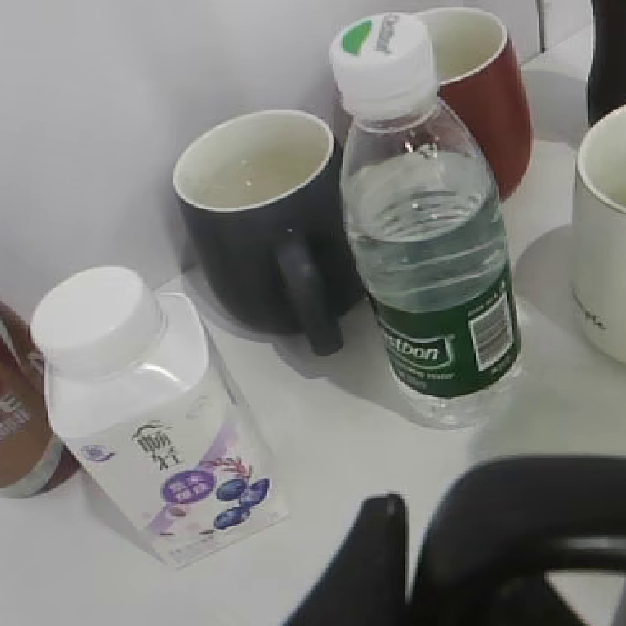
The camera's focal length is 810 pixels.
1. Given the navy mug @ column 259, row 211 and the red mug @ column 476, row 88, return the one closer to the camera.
The navy mug.
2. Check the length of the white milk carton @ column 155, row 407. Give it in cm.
12.5 cm.
